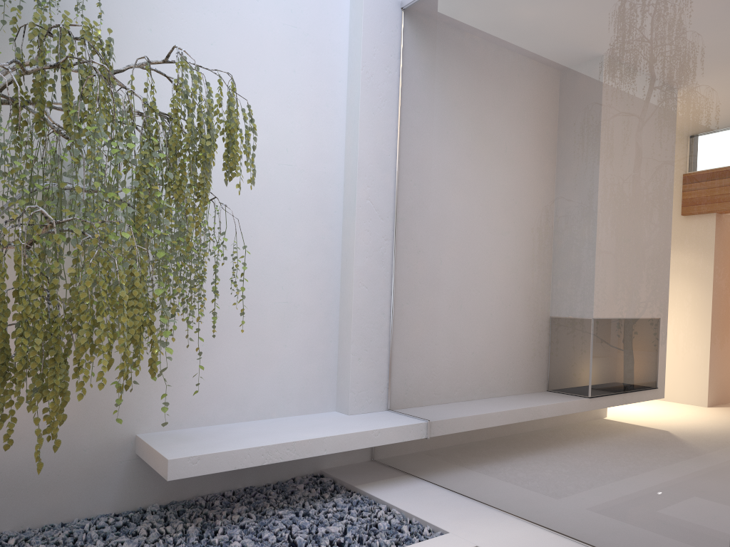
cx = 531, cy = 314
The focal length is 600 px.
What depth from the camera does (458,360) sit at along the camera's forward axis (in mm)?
3613

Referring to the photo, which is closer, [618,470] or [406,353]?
[618,470]

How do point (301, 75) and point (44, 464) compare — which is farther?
point (301, 75)

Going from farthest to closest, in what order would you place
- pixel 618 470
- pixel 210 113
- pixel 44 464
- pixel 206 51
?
pixel 206 51 → pixel 44 464 → pixel 618 470 → pixel 210 113

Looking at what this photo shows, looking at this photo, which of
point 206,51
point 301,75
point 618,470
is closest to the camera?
point 618,470

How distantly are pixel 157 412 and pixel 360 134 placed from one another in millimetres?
2062

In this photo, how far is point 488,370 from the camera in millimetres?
3406

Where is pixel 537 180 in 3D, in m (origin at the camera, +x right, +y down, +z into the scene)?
(0.01, -0.70, 3.14)

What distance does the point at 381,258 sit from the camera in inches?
161

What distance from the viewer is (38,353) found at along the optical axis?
76.0 inches

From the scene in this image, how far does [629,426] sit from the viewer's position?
2693mm

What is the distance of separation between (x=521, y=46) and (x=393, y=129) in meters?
1.26

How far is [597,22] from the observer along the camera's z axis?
2871mm

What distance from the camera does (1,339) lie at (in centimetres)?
173

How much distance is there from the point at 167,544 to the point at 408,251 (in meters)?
2.11

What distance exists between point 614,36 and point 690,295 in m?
1.29

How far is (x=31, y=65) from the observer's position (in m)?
2.04

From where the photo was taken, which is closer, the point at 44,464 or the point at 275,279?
the point at 44,464

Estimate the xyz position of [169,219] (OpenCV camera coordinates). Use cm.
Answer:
(-147, -38, 241)

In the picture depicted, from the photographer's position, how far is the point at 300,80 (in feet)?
12.6

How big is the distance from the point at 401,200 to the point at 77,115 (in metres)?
2.16

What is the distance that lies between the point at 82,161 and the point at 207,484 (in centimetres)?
191

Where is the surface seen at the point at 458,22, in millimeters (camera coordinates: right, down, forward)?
(-498, -1787, 3671)
